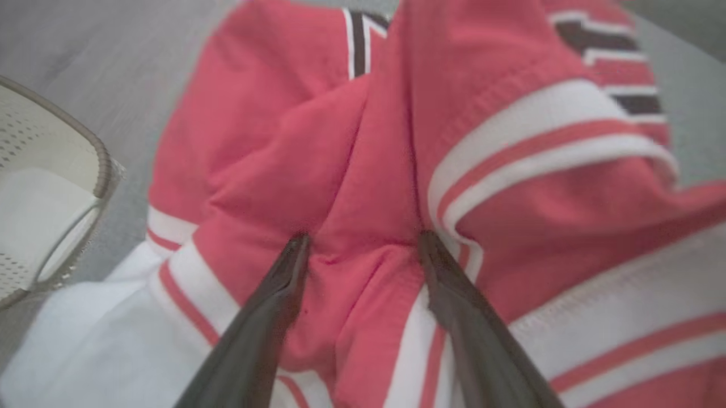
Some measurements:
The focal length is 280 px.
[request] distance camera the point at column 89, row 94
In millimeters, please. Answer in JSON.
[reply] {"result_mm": 497}
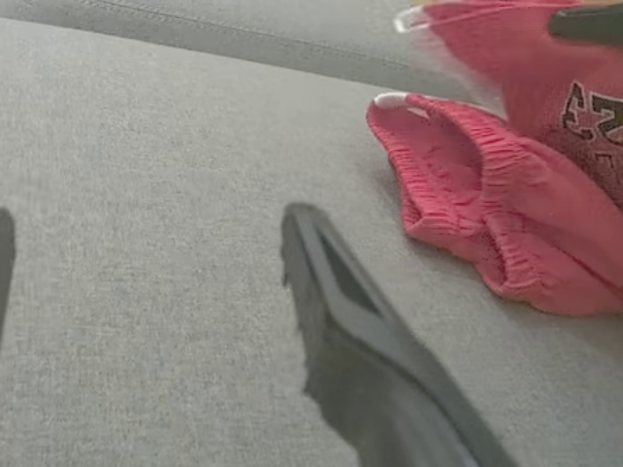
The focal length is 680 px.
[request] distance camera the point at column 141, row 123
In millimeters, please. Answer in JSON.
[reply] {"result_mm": 345}
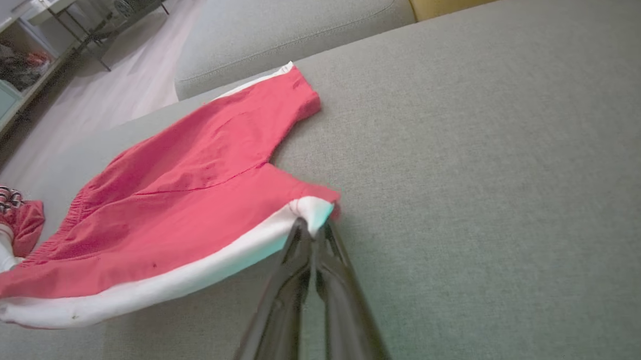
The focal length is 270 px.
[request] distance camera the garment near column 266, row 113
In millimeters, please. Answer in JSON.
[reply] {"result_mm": 340}
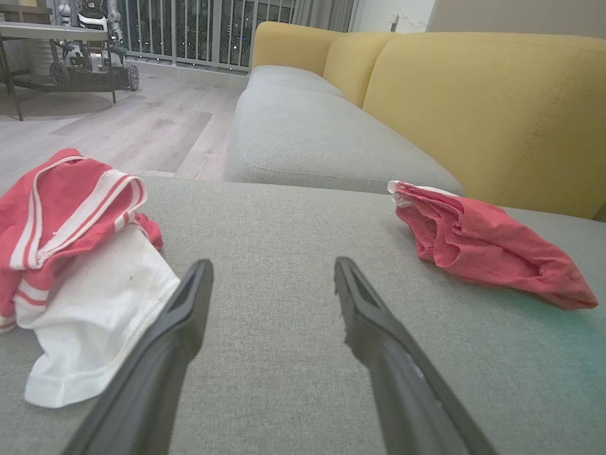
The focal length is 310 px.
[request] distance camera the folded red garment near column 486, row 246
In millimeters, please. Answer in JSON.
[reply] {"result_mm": 304}
